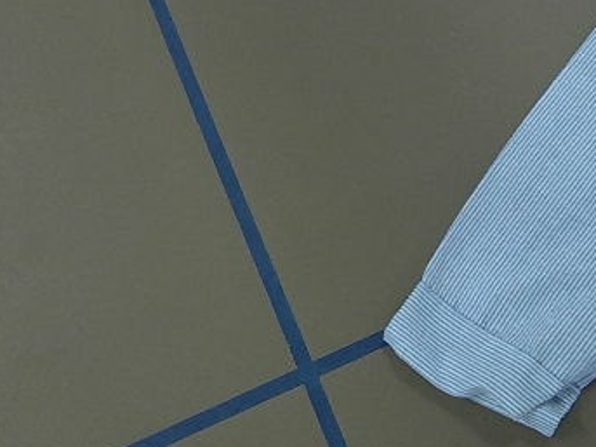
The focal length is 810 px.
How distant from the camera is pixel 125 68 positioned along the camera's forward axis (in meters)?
0.566

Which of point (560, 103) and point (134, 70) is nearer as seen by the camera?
point (560, 103)

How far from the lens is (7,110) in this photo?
0.576m

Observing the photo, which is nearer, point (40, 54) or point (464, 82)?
point (464, 82)

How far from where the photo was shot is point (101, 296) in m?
0.532

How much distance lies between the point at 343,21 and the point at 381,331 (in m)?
0.208

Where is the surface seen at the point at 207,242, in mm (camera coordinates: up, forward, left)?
(-12, 526, 57)

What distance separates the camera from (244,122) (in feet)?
1.771

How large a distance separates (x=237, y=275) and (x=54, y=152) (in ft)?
0.503

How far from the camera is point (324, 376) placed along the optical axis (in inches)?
19.39

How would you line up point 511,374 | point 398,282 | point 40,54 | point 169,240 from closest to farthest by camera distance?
point 511,374
point 398,282
point 169,240
point 40,54

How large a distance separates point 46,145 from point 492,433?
13.62 inches

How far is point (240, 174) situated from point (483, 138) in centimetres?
15.9

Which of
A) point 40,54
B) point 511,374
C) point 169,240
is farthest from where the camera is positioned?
point 40,54

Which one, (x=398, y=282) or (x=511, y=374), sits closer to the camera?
(x=511, y=374)

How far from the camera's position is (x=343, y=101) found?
1.737 ft

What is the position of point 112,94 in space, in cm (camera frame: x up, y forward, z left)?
(8.7, 56.3, 12.4)

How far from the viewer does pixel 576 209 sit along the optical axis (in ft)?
1.582

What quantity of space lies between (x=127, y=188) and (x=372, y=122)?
16.6 centimetres

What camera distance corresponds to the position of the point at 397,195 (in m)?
0.508

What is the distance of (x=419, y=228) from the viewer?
50.1cm

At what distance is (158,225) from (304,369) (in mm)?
134

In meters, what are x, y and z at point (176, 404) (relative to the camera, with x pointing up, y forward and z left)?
(-0.111, 0.507, 0.073)
